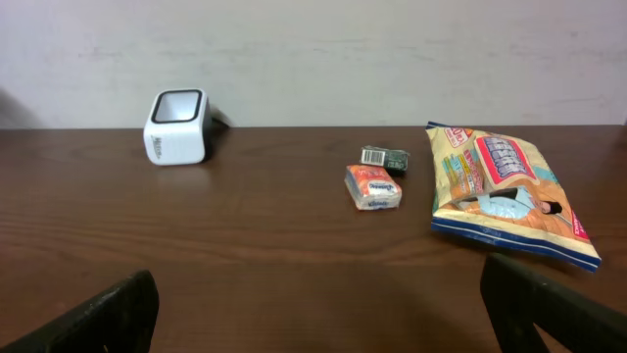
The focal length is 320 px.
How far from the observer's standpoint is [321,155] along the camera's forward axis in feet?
1.711

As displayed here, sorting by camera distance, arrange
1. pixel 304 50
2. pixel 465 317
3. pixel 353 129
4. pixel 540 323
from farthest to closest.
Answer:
1. pixel 353 129
2. pixel 304 50
3. pixel 465 317
4. pixel 540 323

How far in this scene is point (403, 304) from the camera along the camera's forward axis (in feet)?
0.916

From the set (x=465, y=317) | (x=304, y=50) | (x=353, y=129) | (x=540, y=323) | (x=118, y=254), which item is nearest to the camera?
(x=540, y=323)

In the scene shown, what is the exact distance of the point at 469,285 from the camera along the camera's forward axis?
295mm

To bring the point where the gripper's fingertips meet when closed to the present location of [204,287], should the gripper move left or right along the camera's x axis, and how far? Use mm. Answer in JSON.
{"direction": "left", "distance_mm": 101}

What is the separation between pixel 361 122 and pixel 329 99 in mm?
78

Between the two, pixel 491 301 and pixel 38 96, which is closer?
pixel 491 301

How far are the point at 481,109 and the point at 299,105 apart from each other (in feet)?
1.131

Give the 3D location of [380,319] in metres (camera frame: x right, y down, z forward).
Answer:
(0.059, 0.122, 0.267)

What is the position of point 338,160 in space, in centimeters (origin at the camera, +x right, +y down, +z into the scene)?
(4.4, -2.3, 50.4)

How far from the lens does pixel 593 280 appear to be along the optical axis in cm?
29.6

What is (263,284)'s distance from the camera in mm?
303

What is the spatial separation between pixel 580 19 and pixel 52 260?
0.814 meters

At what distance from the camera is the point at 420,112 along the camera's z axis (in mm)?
605

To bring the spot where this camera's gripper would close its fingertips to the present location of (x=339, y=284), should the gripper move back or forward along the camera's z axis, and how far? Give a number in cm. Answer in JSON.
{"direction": "forward", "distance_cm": 20.5}

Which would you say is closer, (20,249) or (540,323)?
(540,323)

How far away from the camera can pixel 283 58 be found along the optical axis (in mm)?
561

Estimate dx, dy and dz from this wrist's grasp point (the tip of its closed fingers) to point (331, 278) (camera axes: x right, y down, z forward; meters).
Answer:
(0.020, 0.065, 0.211)

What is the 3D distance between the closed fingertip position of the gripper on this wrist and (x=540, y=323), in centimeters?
5.7

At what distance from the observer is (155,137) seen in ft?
1.550

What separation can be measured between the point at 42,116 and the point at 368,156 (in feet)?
2.165

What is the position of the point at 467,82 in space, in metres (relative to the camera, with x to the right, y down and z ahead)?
(0.285, -0.167, 0.573)

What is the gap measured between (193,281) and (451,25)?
0.540m

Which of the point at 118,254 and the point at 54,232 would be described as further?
the point at 54,232

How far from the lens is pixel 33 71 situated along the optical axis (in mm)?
589

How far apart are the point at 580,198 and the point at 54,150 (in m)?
0.823
